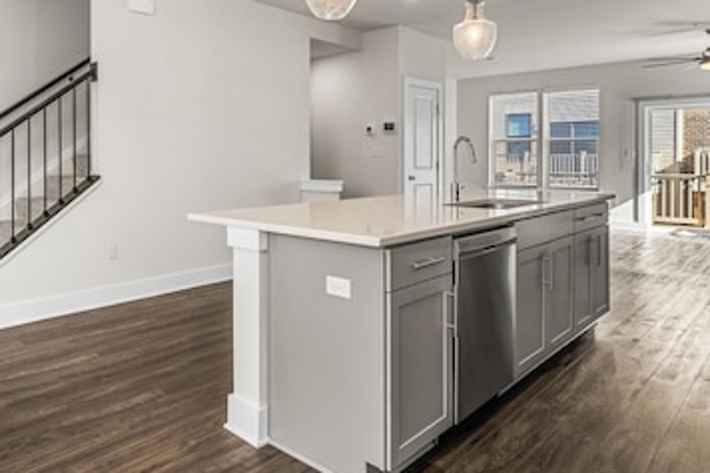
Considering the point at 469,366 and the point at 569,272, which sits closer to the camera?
the point at 469,366

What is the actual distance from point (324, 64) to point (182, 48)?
9.02 ft

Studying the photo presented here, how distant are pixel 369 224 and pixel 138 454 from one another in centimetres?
128

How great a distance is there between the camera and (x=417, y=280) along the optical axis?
214cm

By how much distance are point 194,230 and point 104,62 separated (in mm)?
1630

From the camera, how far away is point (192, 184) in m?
4.98

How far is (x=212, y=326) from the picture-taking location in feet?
13.0

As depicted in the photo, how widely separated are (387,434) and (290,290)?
63 cm

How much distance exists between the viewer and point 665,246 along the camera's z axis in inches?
316

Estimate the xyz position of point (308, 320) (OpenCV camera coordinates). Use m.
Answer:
(-0.19, 0.31, 2.25)

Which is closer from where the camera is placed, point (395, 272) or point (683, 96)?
point (395, 272)

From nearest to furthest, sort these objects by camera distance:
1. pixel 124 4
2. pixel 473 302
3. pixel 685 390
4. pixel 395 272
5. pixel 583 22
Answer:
1. pixel 395 272
2. pixel 473 302
3. pixel 685 390
4. pixel 124 4
5. pixel 583 22

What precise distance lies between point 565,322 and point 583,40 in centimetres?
548

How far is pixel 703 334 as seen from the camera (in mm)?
4141

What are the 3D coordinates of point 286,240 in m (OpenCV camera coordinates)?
(-0.28, 0.01, 2.27)

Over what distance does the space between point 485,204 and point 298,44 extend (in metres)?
3.43

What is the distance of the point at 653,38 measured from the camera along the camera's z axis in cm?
757

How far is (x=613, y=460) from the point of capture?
8.00 feet

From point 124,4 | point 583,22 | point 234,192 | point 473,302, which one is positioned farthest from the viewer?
point 583,22

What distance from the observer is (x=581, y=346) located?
12.5 feet

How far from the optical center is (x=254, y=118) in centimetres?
548

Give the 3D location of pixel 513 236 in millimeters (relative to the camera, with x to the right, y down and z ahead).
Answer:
(710, -14, 2745)

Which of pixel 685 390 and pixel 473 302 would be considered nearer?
pixel 473 302
